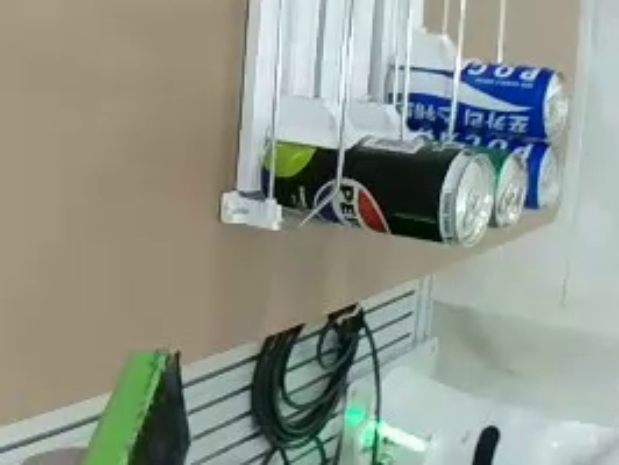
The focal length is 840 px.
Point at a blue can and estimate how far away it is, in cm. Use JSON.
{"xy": [520, 103], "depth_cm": 58.8}
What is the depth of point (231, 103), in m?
0.52
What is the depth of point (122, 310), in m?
0.46
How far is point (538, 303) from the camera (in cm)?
201.9
